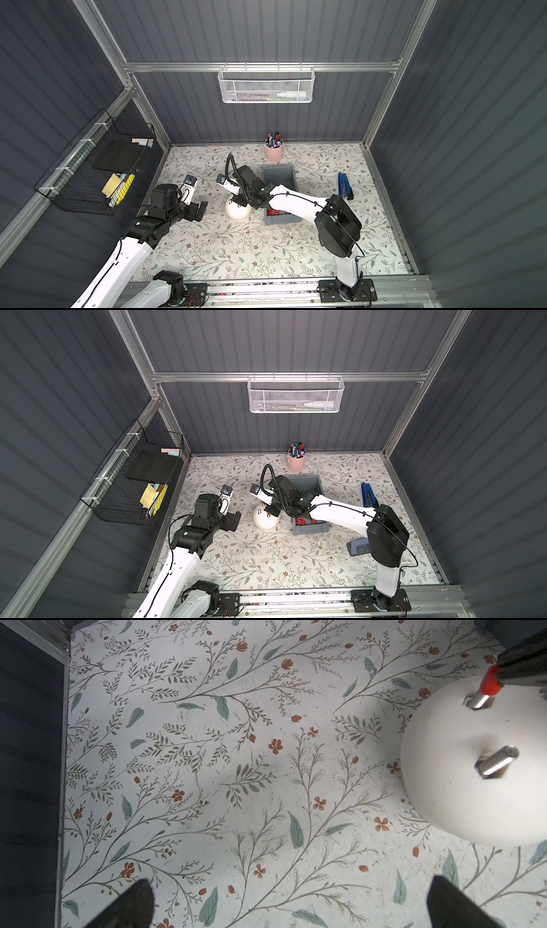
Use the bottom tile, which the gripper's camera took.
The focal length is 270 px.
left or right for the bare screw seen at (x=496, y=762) right
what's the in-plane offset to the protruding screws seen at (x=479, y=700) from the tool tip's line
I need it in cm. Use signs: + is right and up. [12.1, 3.0]
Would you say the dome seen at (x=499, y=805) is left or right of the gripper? right
